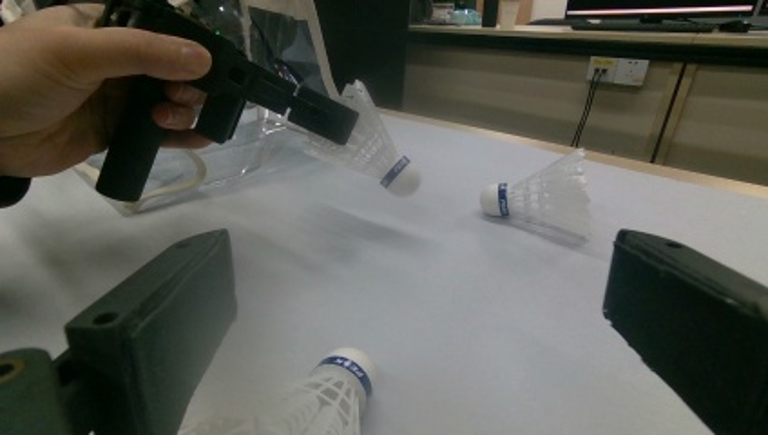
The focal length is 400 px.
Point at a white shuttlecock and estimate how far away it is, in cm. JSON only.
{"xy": [546, 203], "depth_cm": 27.8}
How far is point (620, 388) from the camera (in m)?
0.172
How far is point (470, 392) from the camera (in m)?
0.171
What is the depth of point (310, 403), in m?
0.118
